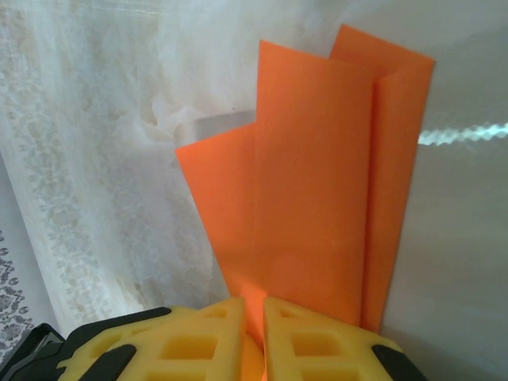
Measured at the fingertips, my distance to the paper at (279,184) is 1.6 inches.
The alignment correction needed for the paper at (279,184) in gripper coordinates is 0.2 inches to the right and 1.5 inches up.
